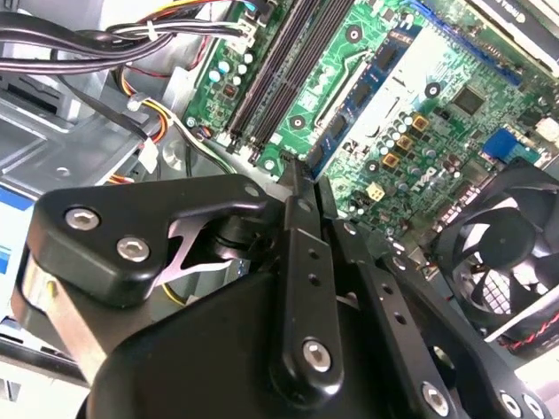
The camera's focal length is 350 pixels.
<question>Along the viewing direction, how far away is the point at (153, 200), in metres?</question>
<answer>0.091m</answer>
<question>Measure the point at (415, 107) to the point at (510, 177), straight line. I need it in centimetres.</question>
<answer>8.5cm</answer>
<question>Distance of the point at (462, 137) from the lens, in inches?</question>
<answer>11.2in</answer>
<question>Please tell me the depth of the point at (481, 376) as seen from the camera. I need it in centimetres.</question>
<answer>8.6cm</answer>
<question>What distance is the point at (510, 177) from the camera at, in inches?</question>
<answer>9.3in</answer>
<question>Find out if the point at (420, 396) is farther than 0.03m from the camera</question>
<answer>yes</answer>
